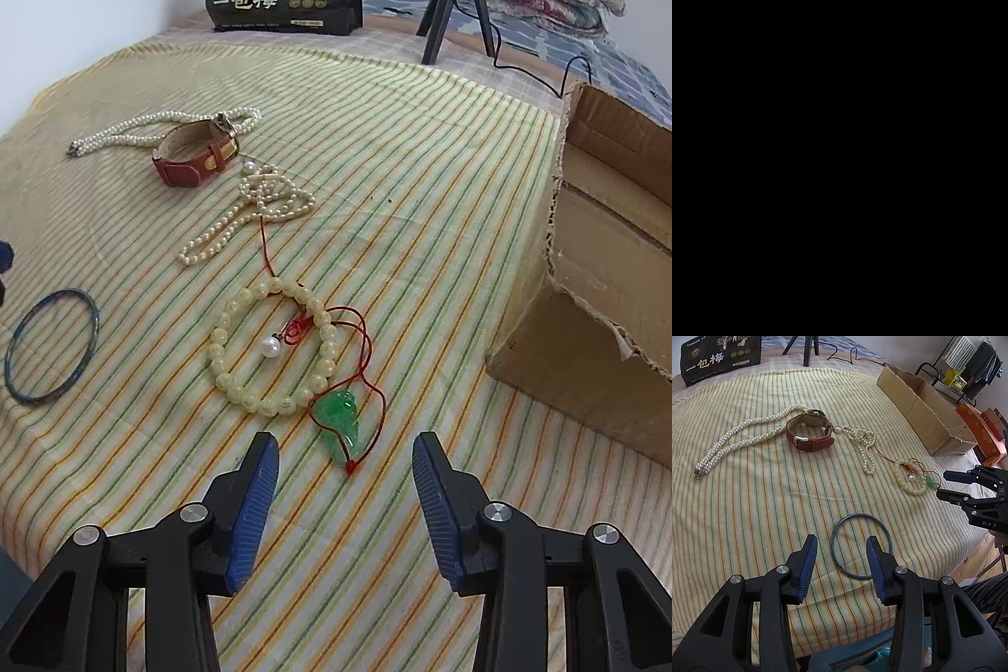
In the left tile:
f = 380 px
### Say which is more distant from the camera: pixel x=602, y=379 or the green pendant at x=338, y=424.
The green pendant at x=338, y=424

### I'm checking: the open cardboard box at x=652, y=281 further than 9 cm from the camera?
Yes

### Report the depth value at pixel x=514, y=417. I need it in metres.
About 0.140 m

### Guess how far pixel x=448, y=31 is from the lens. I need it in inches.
About 16.6 in

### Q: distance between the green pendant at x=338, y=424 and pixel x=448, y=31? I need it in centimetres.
About 60.5 cm

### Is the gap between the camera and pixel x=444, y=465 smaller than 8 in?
Yes

